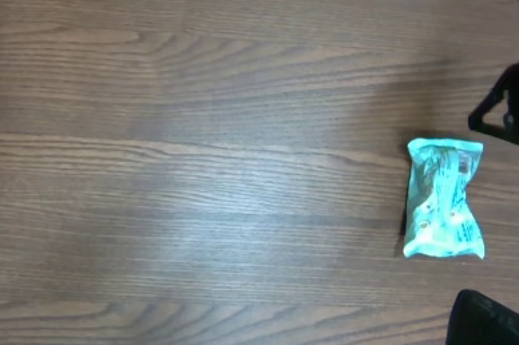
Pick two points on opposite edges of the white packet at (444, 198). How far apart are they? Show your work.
Real span ~ 12.4 cm
Endpoints: (444, 256), (446, 139)
Span in pixels = sqrt((446 - 444)**2 + (256 - 139)**2) = 117 px
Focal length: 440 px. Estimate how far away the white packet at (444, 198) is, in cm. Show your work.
Depth = focal length * real span / span in pixels = 440 * 12.4 / 117 = 46.6 cm
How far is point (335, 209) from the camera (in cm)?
45.8
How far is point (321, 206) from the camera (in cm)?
45.7
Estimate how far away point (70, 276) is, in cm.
41.6
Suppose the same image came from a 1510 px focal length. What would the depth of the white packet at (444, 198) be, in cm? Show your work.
Depth = focal length * real span / span in pixels = 1510 * 12.4 / 117 = 160.0 cm
